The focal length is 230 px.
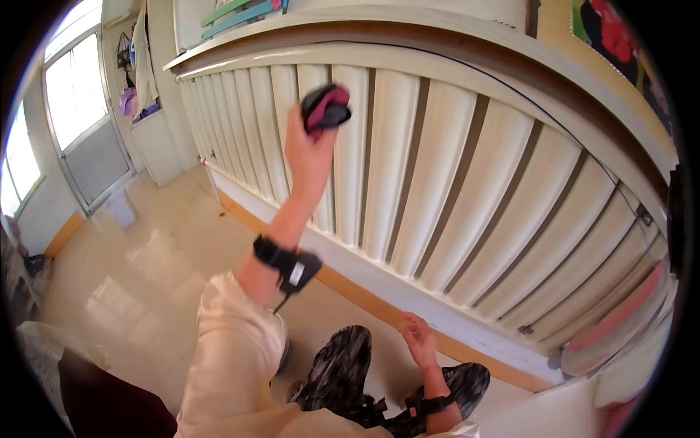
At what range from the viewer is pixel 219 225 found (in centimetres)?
146.6

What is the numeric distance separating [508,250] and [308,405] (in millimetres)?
571

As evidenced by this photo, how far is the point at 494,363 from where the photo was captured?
0.734 metres

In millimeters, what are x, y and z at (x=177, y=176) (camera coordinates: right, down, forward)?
(-1526, -416, 1633)

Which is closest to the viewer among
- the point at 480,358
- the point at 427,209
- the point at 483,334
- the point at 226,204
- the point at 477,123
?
the point at 477,123

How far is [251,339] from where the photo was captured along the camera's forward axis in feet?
0.839

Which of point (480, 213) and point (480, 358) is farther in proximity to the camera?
point (480, 358)

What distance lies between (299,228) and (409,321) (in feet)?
1.144

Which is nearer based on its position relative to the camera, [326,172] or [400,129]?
[326,172]

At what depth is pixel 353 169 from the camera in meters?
0.450

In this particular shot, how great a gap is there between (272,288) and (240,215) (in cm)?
130.9

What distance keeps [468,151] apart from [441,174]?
6.4 cm

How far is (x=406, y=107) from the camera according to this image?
0.299 meters

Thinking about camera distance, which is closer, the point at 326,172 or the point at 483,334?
the point at 326,172

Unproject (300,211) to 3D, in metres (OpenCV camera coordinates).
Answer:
(-0.056, -0.013, 0.294)

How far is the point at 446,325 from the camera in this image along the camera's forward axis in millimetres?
701

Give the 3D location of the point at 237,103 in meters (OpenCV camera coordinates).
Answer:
(-0.314, -0.351, 0.551)

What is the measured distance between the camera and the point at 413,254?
492 millimetres

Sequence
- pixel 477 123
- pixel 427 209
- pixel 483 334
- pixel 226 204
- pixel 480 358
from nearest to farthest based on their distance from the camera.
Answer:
1. pixel 477 123
2. pixel 427 209
3. pixel 483 334
4. pixel 480 358
5. pixel 226 204

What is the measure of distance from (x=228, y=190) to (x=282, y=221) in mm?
1188

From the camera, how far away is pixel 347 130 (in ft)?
1.278

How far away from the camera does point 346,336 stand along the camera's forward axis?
60.9 cm

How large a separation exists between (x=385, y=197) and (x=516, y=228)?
0.259 m
